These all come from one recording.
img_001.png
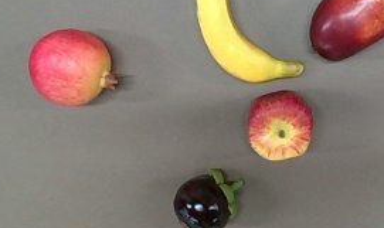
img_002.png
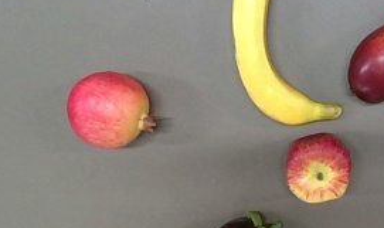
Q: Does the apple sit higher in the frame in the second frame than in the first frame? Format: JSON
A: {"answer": "no"}
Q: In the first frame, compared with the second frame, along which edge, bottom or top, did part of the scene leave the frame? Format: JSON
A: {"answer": "top"}
